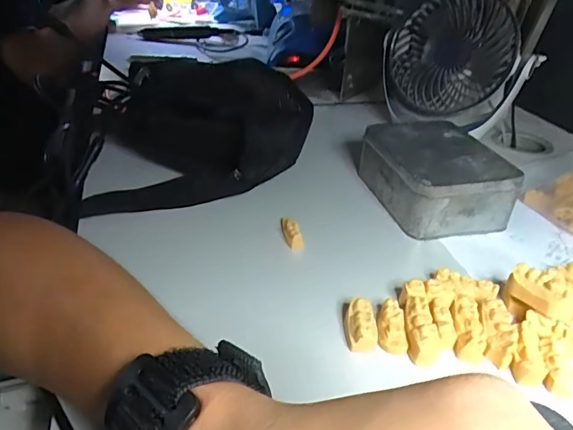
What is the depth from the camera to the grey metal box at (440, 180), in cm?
42.1
